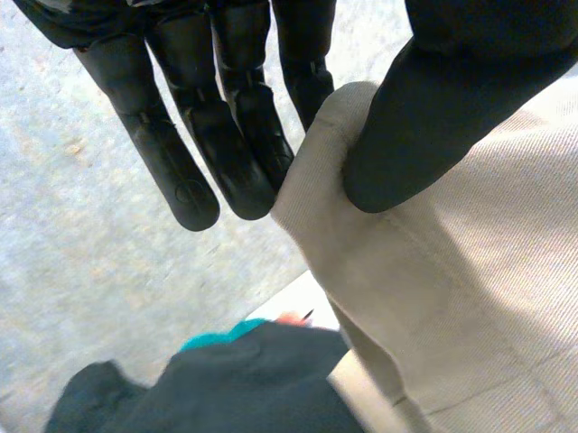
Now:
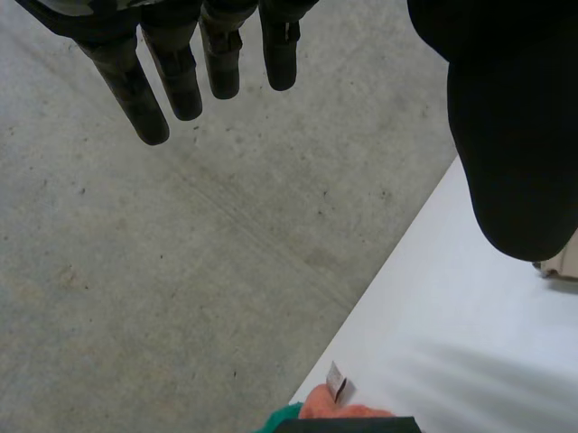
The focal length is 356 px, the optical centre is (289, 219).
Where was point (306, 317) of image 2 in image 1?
[277, 258]
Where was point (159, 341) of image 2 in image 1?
[144, 236]
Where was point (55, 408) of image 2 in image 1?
[31, 264]
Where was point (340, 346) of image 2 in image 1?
[301, 288]
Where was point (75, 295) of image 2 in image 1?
[77, 168]
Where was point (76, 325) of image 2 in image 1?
[70, 196]
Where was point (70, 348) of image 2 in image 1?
[59, 216]
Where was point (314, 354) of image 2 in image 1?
[273, 289]
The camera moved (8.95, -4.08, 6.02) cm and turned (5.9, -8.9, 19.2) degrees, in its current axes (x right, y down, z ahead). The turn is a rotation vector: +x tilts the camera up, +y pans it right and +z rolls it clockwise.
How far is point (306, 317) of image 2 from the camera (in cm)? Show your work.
Same point in image 1: (277, 258)
Lens distortion: small
With the camera's turn undone = (277, 258) rotated by (-5.9, 8.9, -19.2) degrees = (352, 288)
Shift in x = 352 - 306 = 46 px
Pixels from centre = 352 - 289 = 63 px
Depth = (focal length * move right - pixels from centre * move ahead) / shift = (356 * 8.95 - 63 * 6.02) / 46 = (3186.2 - 379.26) / 46 = 2806.94 / 46 = 61.0 cm
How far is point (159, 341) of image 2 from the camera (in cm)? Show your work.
Same point in image 1: (144, 236)
Lens distortion: small
With the camera's turn undone = (144, 236) rotated by (-5.9, 8.9, -19.2) degrees = (221, 307)
Shift in x = 221 - 159 = 62 px
Pixels from centre = 221 - 289 = -68 px
Depth = (focal length * move right - pixels from centre * move ahead) / shift = (356 * 8.95 - (-68) * 6.02) / 62 = (3186.2 - (-409.36)) / 62 = 3595.56 / 62 = 58.0 cm
